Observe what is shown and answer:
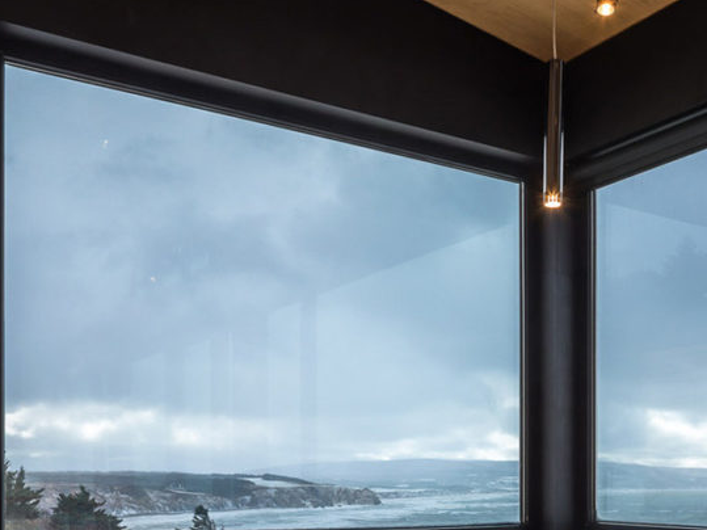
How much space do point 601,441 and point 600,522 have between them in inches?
15.1

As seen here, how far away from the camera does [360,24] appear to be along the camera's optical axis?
440 centimetres

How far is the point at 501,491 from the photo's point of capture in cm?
468

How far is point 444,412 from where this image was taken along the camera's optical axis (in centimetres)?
460

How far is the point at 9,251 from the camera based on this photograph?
11.8ft

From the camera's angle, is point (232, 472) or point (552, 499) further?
point (552, 499)

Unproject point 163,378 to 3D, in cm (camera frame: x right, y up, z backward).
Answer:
(-74, -44, -384)

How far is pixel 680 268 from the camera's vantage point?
4.39 metres

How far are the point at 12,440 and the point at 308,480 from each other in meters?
1.24

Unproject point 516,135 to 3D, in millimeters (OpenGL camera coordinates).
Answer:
(791, 622, -4859)

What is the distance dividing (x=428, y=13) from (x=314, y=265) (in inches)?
51.1

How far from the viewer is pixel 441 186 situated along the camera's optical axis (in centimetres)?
478

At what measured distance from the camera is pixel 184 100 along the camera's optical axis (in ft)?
13.2

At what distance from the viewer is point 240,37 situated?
4.03m

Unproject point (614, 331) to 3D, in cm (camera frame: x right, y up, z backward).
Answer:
(124, -32, -467)

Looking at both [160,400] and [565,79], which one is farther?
[565,79]

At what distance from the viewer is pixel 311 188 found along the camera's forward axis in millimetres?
4358

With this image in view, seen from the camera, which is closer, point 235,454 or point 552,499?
point 235,454

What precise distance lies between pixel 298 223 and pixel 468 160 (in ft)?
3.38

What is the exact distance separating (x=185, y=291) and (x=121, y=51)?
3.04 feet

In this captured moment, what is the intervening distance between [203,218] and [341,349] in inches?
32.9
